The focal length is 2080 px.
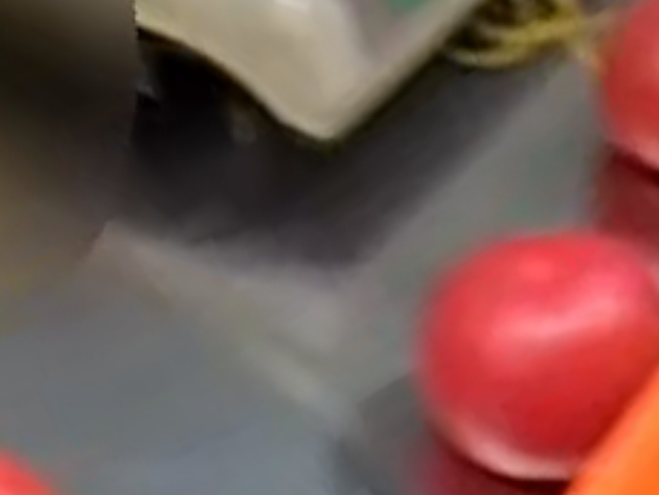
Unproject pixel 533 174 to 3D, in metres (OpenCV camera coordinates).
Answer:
(0.073, -0.026, 0.744)

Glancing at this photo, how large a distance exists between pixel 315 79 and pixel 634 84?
11.6cm

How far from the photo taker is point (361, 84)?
0.68 metres

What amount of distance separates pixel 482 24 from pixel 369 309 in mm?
120

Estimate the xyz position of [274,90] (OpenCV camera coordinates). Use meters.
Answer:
(-0.017, -0.050, 0.668)

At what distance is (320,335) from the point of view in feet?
2.41

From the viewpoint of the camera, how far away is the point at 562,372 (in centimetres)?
57.2

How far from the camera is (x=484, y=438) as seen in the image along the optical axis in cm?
58.9

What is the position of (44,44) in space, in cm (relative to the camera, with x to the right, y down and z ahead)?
(-10.0, -7.2, 75.5)

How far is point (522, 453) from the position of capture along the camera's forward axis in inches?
22.97

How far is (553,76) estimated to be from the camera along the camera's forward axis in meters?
0.76

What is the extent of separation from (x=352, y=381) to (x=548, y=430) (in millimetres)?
168

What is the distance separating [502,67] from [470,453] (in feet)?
0.68

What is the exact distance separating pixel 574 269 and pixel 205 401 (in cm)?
15.4

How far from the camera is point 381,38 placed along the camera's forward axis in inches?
27.09

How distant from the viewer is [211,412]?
67.6 cm

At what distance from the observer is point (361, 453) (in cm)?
73.9
